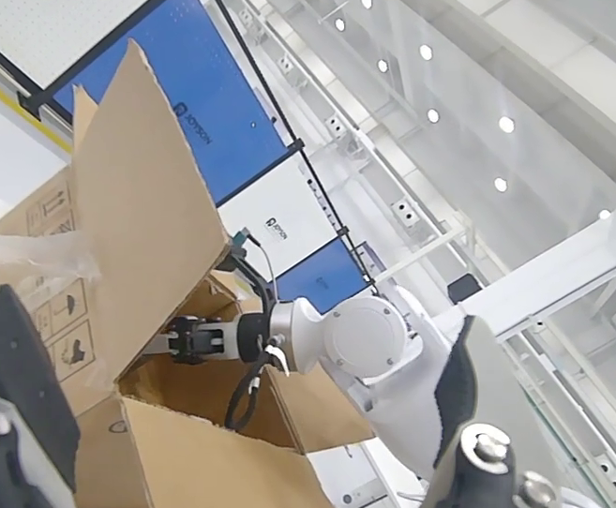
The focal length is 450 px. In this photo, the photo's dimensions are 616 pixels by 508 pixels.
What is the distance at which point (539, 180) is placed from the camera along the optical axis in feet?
20.252

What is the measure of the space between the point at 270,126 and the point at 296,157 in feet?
1.280

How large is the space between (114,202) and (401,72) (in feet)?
25.220

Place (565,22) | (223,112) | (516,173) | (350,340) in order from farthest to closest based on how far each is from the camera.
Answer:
1. (516,173)
2. (565,22)
3. (223,112)
4. (350,340)

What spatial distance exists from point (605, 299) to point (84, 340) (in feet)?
24.156

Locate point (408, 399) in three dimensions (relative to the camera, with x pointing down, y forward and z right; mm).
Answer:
(131, 408, 90)

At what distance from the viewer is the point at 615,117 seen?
502.2cm

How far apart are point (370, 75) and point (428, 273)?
341.3 cm

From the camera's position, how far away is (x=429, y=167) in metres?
7.322

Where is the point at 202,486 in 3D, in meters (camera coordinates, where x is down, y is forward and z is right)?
(0.141, 0.252, -0.062)

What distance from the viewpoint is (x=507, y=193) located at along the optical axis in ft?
22.479

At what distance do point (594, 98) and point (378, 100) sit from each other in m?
3.321

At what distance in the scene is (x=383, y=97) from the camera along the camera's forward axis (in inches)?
306.38

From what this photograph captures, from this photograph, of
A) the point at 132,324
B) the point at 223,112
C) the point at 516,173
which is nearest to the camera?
the point at 132,324

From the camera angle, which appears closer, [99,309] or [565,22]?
[99,309]

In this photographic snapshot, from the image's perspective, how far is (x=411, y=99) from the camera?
7.525 metres

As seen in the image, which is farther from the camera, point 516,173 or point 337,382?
point 516,173

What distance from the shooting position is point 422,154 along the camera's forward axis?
742.3 cm

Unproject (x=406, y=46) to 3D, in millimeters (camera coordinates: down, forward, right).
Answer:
(-3008, 7043, 1400)

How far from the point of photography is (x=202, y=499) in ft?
0.798

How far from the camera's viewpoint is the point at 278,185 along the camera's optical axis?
351.9 cm

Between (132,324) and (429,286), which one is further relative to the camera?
(429,286)

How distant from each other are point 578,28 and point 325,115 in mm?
3312
